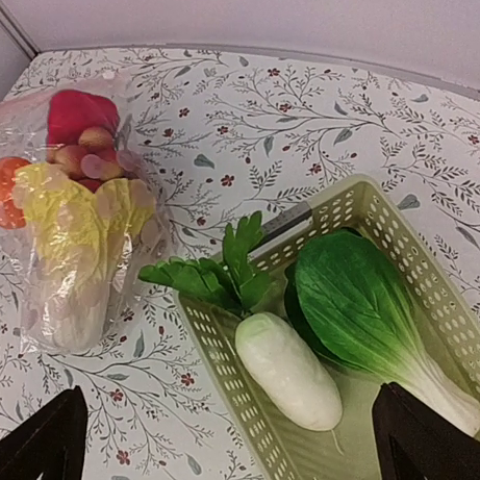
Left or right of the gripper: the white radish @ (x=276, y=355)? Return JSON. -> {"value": "right"}
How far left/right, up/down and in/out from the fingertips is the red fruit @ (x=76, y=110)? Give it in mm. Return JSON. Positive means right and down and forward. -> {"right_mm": -159, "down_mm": -55, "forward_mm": 304}
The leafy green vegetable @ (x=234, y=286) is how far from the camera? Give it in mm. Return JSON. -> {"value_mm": 288}
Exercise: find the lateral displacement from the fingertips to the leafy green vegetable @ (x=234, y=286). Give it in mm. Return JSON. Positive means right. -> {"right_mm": 7}
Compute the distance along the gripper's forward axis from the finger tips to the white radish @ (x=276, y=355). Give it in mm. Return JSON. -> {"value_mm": 145}
